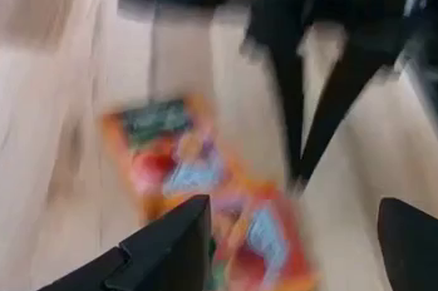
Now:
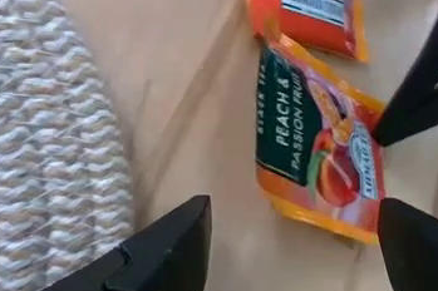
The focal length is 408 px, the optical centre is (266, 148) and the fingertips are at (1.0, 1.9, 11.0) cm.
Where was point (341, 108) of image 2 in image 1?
[234, 212]
